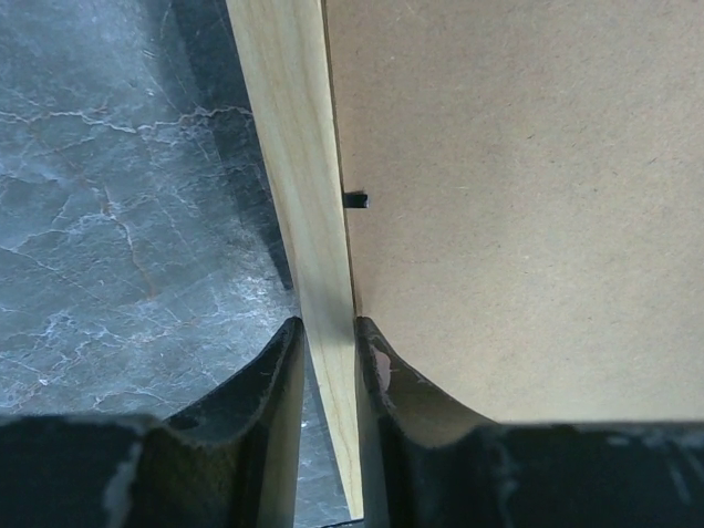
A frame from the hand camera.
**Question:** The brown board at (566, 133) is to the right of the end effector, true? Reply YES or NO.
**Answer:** YES

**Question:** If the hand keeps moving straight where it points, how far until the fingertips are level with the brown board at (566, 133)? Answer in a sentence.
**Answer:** The forward offset of the brown board at (566, 133) from the gripper's fingertips along the tool axis is 0.8 inches.

